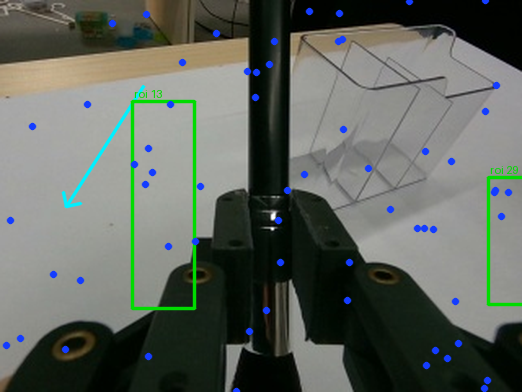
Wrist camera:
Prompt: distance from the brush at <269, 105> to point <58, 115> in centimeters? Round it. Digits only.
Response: 26

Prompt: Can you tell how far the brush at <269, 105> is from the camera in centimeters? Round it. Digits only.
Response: 9

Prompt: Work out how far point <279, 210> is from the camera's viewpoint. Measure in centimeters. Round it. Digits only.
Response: 9

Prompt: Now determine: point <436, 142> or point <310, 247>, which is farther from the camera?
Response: point <436, 142>

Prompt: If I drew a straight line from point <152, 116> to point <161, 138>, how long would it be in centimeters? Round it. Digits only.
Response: 3

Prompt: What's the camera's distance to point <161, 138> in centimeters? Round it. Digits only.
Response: 28

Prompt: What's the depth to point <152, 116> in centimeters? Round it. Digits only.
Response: 30

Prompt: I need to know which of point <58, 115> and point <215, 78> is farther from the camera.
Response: point <215, 78>

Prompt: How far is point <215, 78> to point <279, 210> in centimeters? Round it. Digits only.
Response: 30

